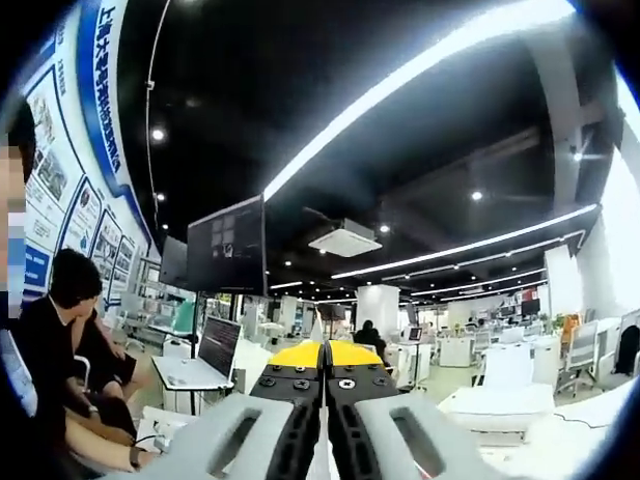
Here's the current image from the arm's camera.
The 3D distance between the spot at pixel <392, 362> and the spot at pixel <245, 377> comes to 231 cm.
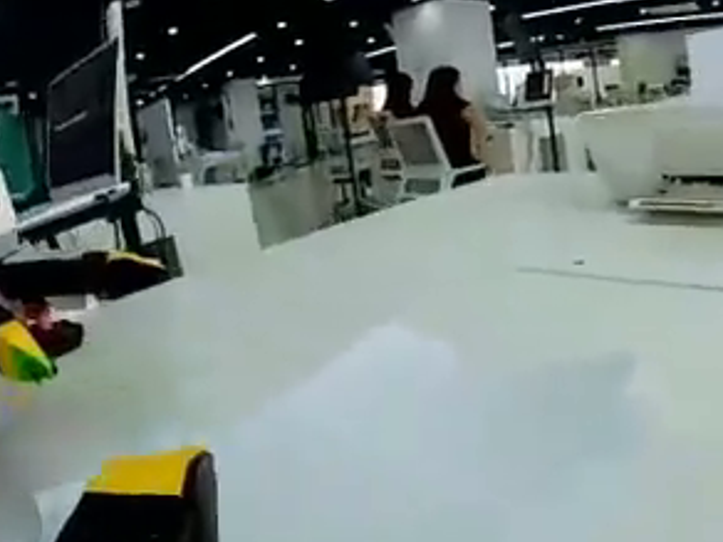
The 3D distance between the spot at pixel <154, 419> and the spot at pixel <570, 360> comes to 30 cm.
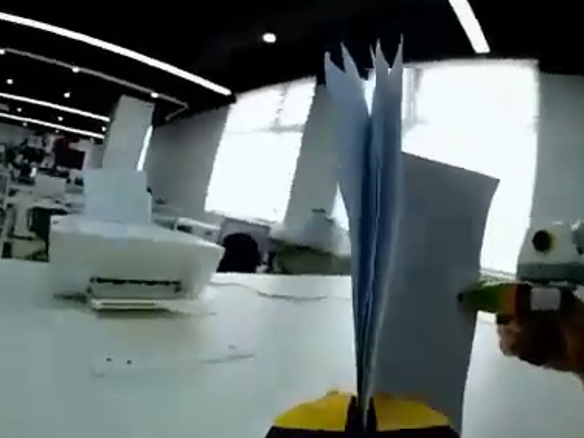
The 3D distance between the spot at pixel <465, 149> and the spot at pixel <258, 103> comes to 293 cm.
